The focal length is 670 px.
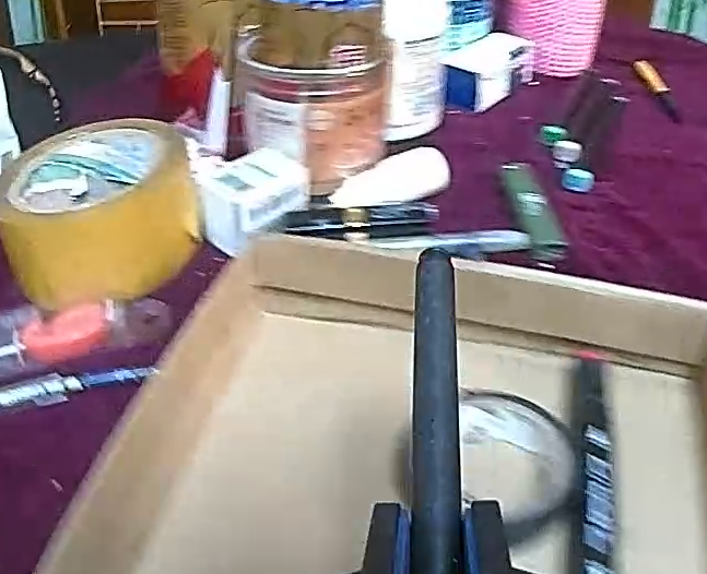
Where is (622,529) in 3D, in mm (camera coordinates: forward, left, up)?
(206, -91, -83)

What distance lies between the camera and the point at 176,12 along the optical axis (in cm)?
35.9

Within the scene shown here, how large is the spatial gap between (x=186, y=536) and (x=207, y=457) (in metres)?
0.034

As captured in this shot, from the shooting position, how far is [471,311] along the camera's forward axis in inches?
10.86

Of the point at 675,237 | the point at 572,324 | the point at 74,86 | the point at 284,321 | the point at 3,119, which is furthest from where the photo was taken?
the point at 74,86

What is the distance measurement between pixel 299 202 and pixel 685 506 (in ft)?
0.777

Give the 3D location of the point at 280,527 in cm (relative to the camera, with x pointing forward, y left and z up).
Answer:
(21.8, 2.6, -8.1)

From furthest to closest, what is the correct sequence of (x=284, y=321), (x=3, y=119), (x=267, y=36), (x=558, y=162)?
(x=3, y=119)
(x=558, y=162)
(x=267, y=36)
(x=284, y=321)

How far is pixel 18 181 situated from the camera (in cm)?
31.8

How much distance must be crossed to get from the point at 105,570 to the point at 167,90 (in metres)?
0.302

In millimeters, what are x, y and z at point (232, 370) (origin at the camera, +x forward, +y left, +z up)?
(276, 51, -34)

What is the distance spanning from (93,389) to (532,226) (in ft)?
0.759

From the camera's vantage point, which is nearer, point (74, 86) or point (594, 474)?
point (594, 474)

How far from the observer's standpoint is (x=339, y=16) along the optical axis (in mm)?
313

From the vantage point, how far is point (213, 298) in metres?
0.264

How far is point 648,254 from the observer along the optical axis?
343mm

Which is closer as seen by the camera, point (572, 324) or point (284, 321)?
point (572, 324)

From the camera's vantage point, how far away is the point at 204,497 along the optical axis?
0.753 feet

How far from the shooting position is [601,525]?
19.4 cm

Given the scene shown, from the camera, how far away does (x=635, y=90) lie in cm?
52.9

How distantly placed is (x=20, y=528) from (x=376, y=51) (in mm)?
276

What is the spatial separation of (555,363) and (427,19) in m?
0.239

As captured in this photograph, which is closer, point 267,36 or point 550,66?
point 267,36
